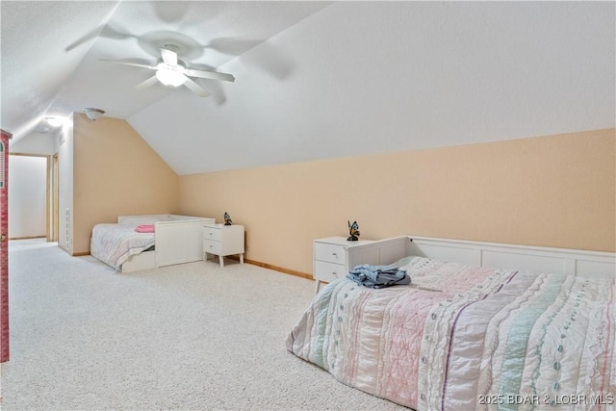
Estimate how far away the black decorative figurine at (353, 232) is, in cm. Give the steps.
Endpoints: (354, 220), (353, 241)
Actual span ≈ 23.0 cm
Span in pixels = √((354 − 353)² + (241 − 220)²) = 21 px
Focal length ≈ 330 px
Depth = focal length × actual span / span in pixels = 330 × 23.0 / 21 = 361.4 cm
